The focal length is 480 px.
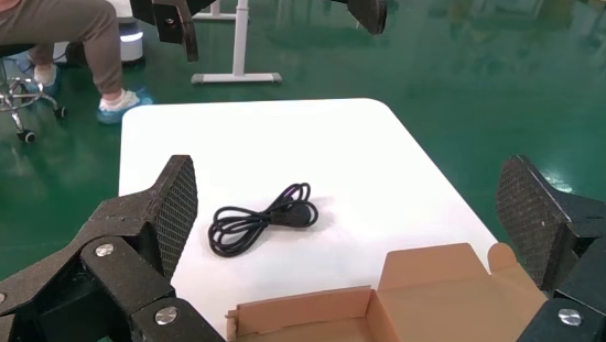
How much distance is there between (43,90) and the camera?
226.5cm

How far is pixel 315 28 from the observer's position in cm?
344.1

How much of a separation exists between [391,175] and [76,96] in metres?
1.953

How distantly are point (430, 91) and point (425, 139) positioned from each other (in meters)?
0.525

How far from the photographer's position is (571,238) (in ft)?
0.356

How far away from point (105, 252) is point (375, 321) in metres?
0.553

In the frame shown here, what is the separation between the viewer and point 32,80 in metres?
2.221

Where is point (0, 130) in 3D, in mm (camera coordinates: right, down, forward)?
(-1305, -177, 2071)

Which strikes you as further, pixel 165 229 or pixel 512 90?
pixel 512 90

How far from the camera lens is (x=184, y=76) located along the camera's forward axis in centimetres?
248.9

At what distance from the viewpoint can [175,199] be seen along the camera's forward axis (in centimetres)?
13.0

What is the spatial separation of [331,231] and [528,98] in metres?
2.549

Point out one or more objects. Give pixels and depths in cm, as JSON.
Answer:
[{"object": "stool", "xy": [6, 97], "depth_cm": 210.5}]

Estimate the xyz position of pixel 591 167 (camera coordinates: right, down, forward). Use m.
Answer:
(1.431, -0.017, 2.356)

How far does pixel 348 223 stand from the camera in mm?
775

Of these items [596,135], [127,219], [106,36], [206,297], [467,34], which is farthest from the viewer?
[467,34]

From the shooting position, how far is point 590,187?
2.230m

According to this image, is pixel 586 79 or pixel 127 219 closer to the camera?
pixel 127 219
